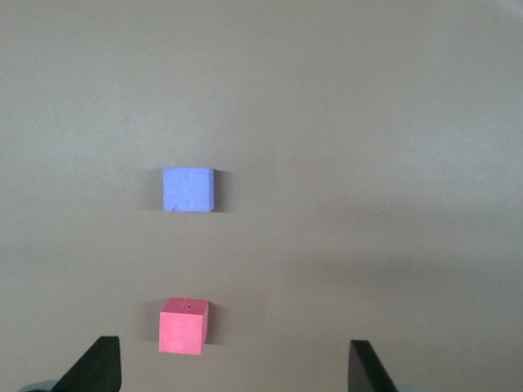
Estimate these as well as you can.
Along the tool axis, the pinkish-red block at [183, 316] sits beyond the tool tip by 36.7 cm.
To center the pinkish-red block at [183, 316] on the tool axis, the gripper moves 9.6 cm left and 11.2 cm down.
